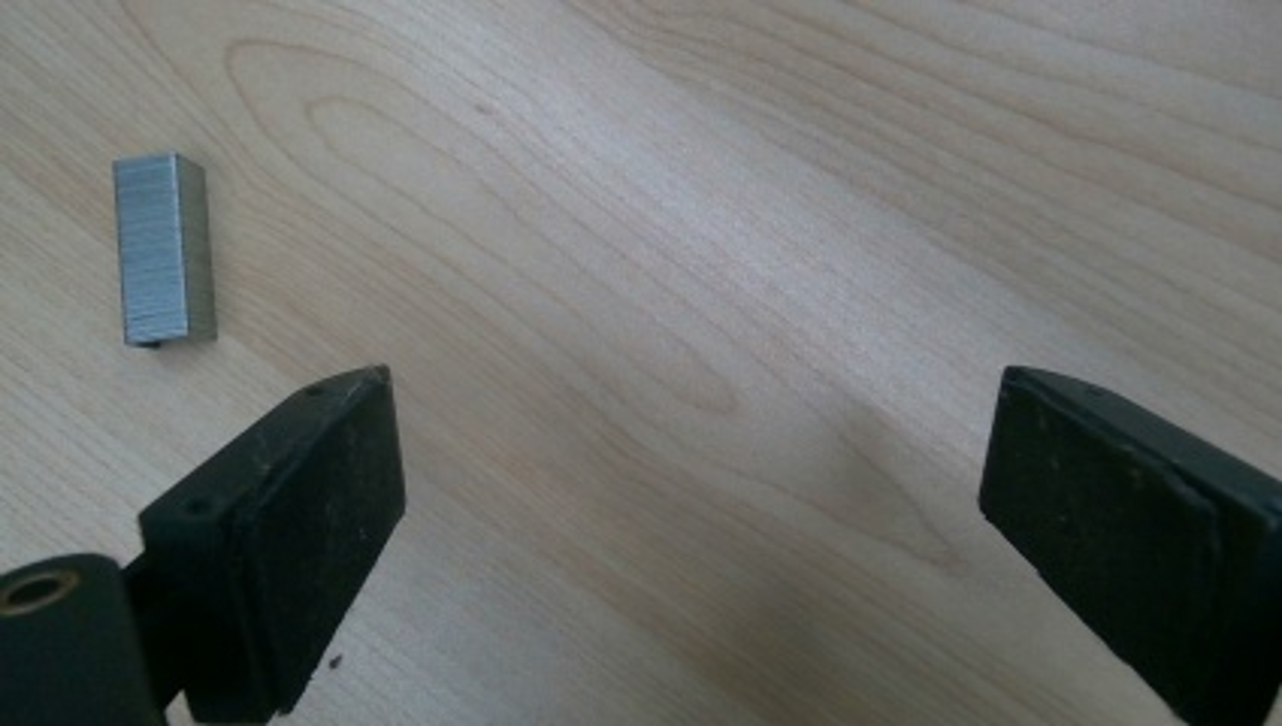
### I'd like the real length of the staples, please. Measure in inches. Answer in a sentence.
The maximum extent of the staples is roughly 1.4 inches.

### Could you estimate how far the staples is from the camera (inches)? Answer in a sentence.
In this image, the depth of the staples is roughly 4.8 inches.

